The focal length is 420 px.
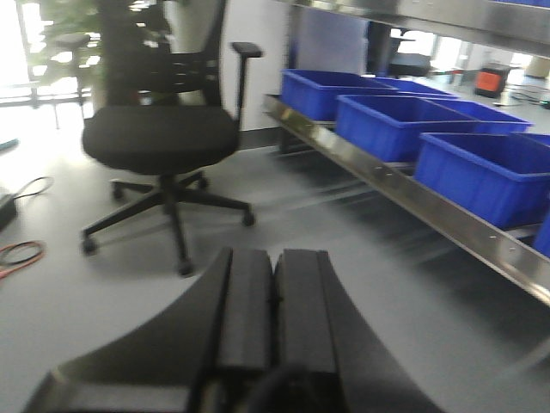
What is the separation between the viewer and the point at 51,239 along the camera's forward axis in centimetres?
150.5

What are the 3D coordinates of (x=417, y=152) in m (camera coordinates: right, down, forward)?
(0.525, -0.117, 1.495)

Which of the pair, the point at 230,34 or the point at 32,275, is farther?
the point at 230,34

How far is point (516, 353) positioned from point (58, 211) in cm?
165.4

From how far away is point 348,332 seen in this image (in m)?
0.084

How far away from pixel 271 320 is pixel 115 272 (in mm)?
1407

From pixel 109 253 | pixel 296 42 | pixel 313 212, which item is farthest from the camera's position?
pixel 296 42

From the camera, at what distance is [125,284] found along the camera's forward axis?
1.336 m

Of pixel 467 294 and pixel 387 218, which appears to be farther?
pixel 387 218

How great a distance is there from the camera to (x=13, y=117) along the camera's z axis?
2.435 meters

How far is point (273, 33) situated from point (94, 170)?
1.087 meters

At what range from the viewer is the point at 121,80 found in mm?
1564

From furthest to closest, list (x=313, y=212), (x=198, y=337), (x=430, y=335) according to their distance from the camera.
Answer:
(x=313, y=212) → (x=430, y=335) → (x=198, y=337)

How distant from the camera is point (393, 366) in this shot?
0.249 ft

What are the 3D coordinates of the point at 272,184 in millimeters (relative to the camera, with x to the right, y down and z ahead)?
(22, -6, 2013)

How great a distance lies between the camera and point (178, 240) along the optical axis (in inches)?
55.93

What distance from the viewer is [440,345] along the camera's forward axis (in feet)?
4.053

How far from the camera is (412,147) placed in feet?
4.818

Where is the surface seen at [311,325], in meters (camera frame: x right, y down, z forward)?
(0.009, 0.029, 0.086)

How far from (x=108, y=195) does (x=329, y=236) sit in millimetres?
944

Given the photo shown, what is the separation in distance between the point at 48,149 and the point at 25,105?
69.0 cm

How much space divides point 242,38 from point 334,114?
62.5 cm

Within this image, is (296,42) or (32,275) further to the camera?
(296,42)
